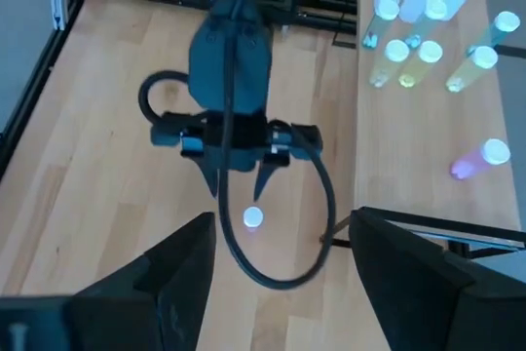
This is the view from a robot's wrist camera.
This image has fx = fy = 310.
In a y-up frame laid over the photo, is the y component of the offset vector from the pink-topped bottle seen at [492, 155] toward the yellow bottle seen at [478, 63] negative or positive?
positive
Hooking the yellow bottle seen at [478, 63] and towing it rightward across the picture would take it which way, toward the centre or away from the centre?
away from the centre
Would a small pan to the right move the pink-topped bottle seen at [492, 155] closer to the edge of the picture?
no
